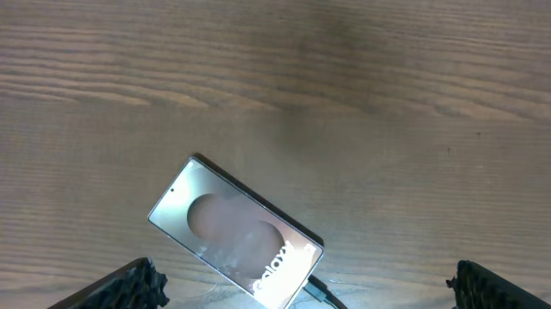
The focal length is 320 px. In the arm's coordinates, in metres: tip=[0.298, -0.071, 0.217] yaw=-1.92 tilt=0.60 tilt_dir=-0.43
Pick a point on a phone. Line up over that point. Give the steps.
Phone: at (237, 231)
Spot straight below the gripper: (300, 232)
Offset right in the picture ~ -0.062 m
Offset up in the picture ~ 0.001 m
Picture right, in the arm's axes = (cos(yaw), sin(yaw)) = (cos(-1.92), sin(-1.92)) = (-0.342, -0.940)
Picture up, in the arm's axes = (-sin(yaw), cos(yaw)) = (0.940, -0.342)
Move = offset right * picture right + offset up * picture up = -0.062 * (-0.342, -0.940) + 0.001 * (0.940, -0.342) = (0.022, 0.058) m
New position = tip + move = (0.298, -0.071) + (0.022, 0.058) = (0.320, -0.013) m
Distance to move = sqrt(0.022**2 + 0.058**2) = 0.062 m
Lined up before the move (within 0.02 m)? 0.062 >= 0.02, so no
